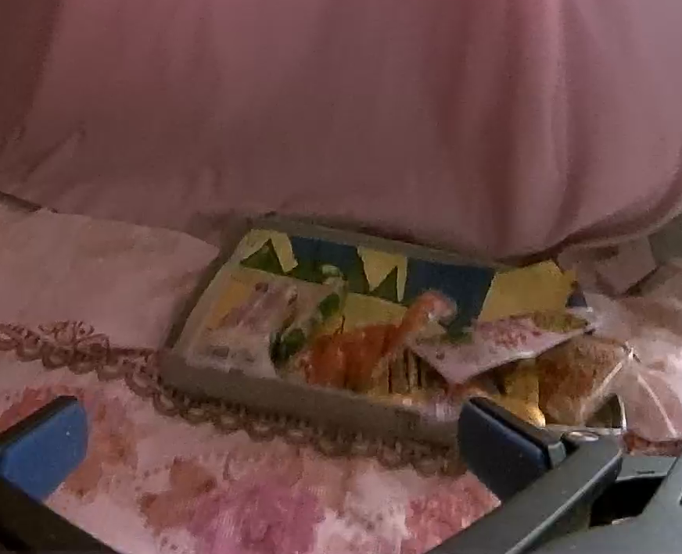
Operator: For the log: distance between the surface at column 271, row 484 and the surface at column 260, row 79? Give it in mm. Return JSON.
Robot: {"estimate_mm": 498}
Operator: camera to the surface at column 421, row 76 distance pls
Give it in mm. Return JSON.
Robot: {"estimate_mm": 654}
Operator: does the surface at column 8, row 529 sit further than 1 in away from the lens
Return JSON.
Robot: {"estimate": true}
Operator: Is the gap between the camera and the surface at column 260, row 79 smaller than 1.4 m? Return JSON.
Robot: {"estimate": true}
